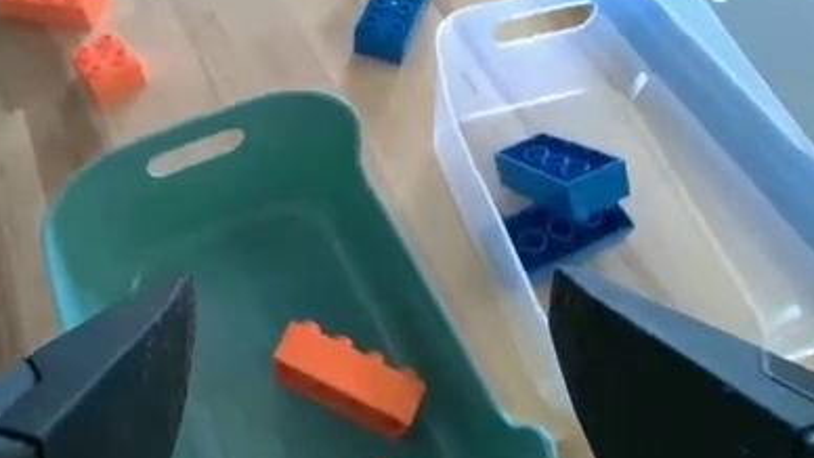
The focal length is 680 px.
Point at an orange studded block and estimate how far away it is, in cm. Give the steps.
Position in the image: (347, 377)
Edge pixels: (280, 343), (417, 412)
Size in pixels = √((417 − 280)² + (412 − 343)²) = 153 px
True size ≈ 6.6 cm
Depth = focal length × true size / size in pixels = 680 × 6.6 / 153 = 29.3 cm
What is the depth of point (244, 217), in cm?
36.1
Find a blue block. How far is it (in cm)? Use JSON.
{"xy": [397, 1], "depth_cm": 42.7}
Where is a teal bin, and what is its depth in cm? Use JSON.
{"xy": [267, 221], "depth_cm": 36.3}
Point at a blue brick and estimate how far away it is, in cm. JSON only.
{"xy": [557, 240], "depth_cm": 33.5}
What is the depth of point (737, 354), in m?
0.074
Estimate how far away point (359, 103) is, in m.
0.409
